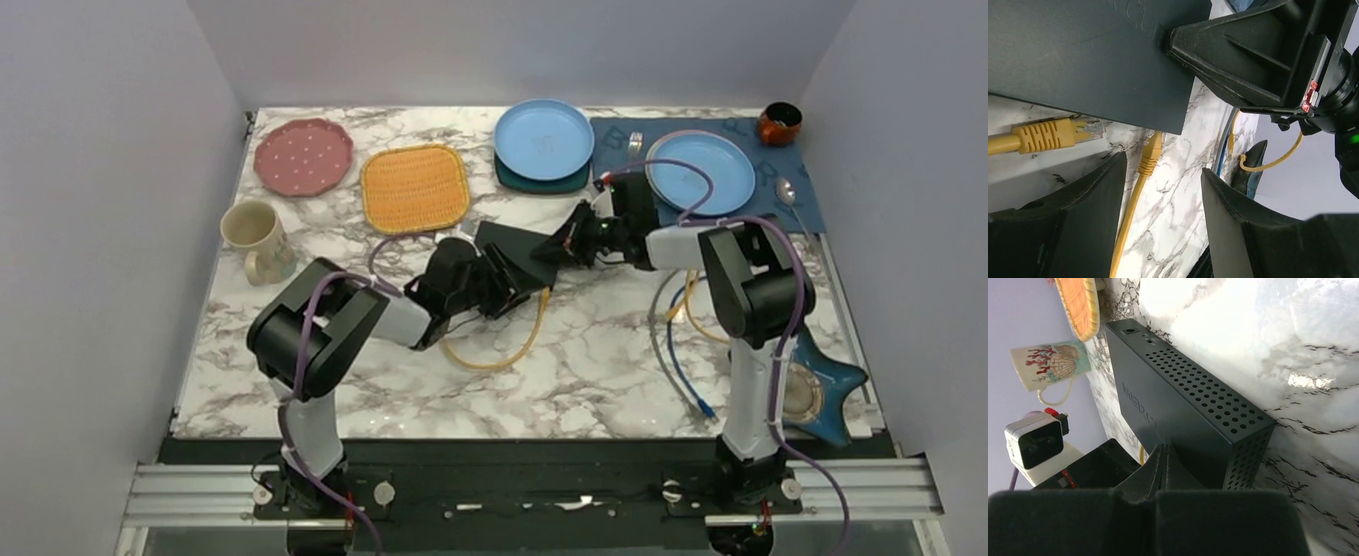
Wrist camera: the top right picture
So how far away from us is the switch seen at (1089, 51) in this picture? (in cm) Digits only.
8.8
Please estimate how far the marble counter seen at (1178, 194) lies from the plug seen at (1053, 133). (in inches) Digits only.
7.1
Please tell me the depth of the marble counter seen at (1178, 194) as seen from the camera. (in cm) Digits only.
25.9
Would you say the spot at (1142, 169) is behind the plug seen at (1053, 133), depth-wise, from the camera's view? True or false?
true
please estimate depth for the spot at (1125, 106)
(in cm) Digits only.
11.4
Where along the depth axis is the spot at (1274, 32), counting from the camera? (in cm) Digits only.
15.6
